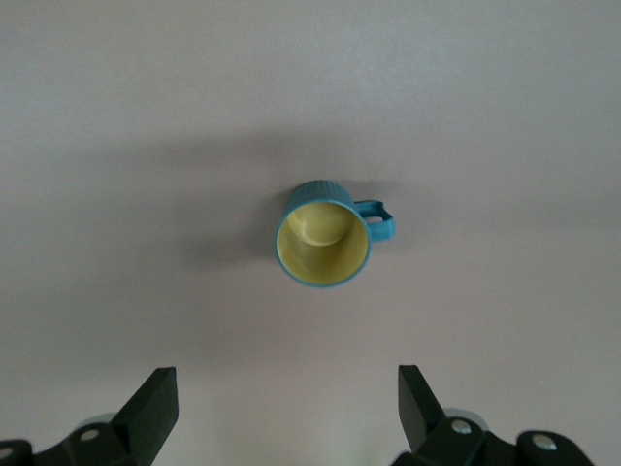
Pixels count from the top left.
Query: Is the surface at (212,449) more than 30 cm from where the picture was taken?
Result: Yes.
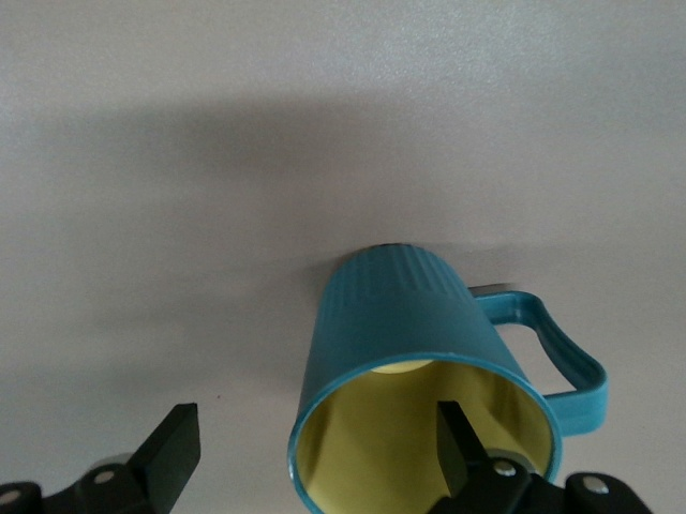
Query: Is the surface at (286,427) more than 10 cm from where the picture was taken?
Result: Yes.
